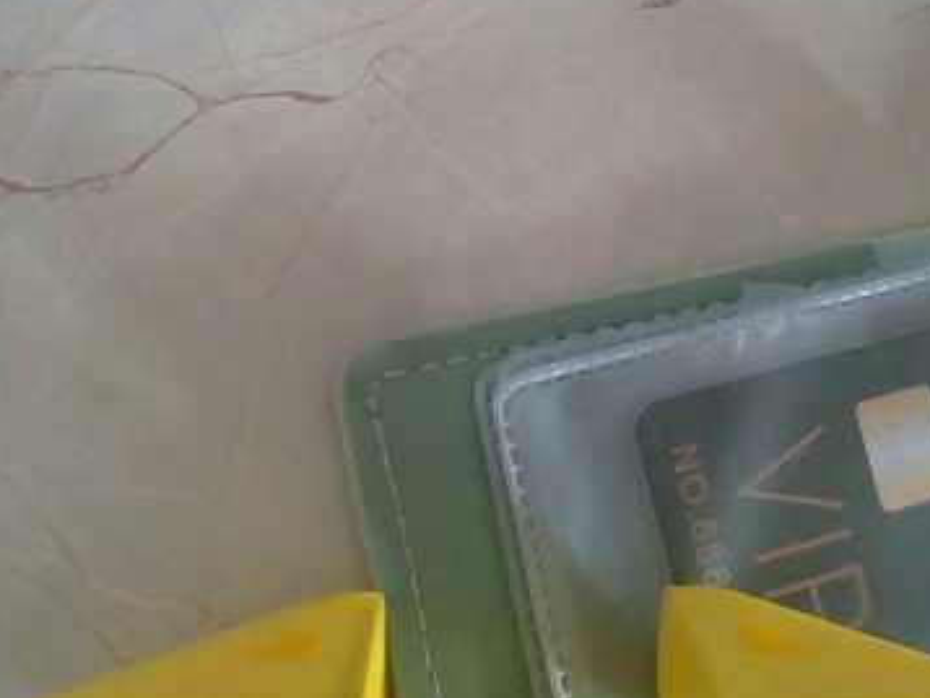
If this photo were rotated a quarter turn clockwise, would the card located at [842, 530] end up below or above the open wallet located at [411, 517]? below
Which direction should a lid resting on the card located at [842, 530] be shifted in the image to cover the open wallet located at [411, 517] instead, left or right? left
